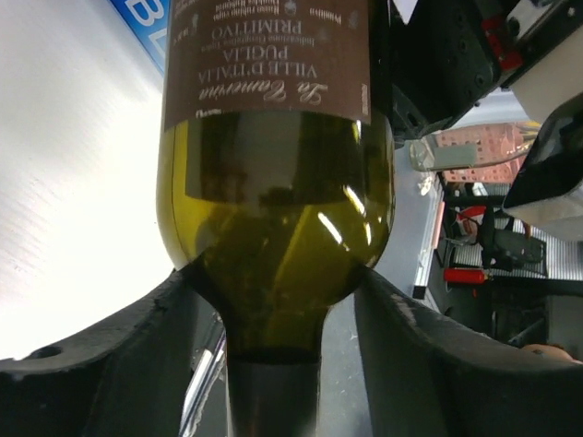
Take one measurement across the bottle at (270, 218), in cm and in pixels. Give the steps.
True size ~ 6.4 cm
Opposite edges: (159, 218), (392, 218)
Apparent size = 392 - 159 = 233 px
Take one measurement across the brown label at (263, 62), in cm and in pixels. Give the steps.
True size ~ 5.3 cm
Opposite edges: (168, 62), (368, 62)
Apparent size = 368 - 168 = 200 px
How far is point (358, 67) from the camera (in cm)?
10.2
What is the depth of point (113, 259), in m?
0.281
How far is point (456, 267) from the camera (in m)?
3.703
